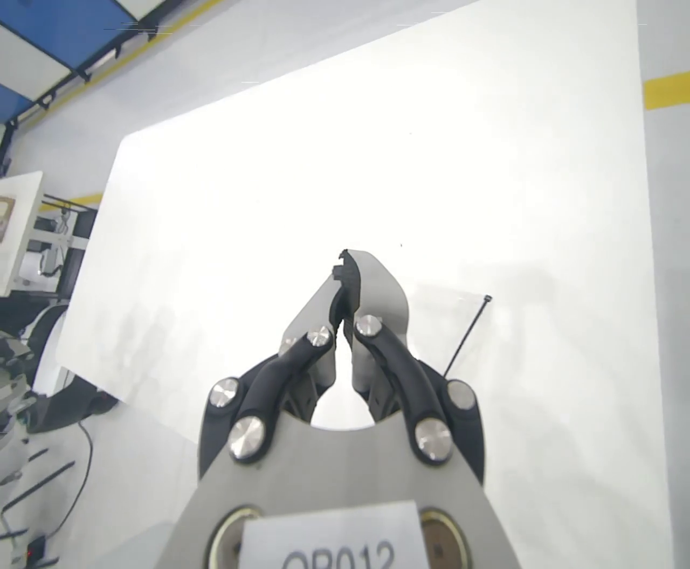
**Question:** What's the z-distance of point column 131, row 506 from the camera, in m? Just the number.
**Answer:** 1.365

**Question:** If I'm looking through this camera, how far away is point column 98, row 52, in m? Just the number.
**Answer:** 2.315

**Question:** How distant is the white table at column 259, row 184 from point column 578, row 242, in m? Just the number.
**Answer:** 0.390

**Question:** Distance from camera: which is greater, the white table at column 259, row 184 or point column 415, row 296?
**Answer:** white table at column 259, row 184

